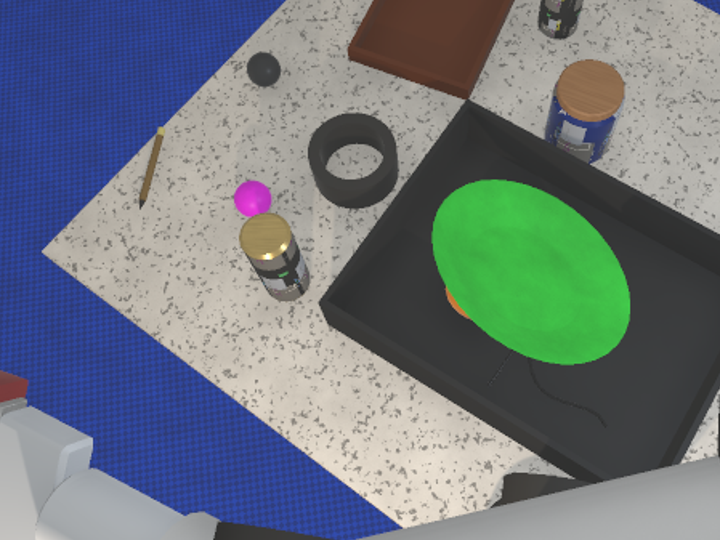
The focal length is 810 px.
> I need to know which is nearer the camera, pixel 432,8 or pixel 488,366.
pixel 488,366
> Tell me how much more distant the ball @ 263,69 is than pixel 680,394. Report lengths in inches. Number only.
6.6
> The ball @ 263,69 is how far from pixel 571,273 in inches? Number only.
18.0
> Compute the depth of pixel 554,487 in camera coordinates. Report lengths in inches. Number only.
25.0
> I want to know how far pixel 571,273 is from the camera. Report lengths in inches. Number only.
35.0
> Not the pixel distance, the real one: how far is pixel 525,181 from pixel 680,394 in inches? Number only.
12.2
